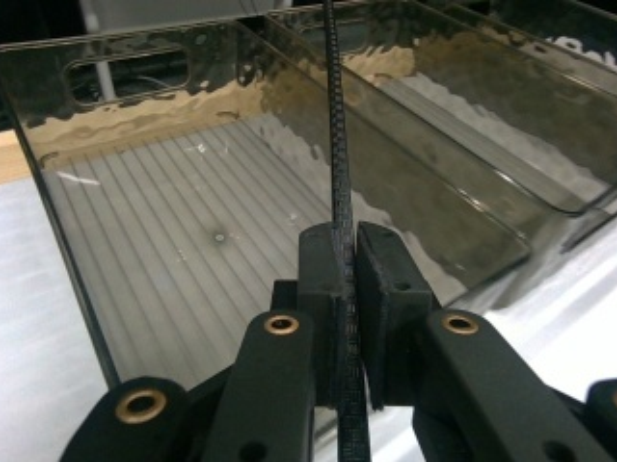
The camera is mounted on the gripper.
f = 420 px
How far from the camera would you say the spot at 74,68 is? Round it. 26 cm
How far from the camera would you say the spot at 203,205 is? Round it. 27 cm
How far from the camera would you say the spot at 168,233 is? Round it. 25 cm
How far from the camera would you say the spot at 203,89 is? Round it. 32 cm
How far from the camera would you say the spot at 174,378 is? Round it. 19 cm
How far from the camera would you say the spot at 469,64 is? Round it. 37 cm
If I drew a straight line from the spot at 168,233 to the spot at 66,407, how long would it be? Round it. 11 cm
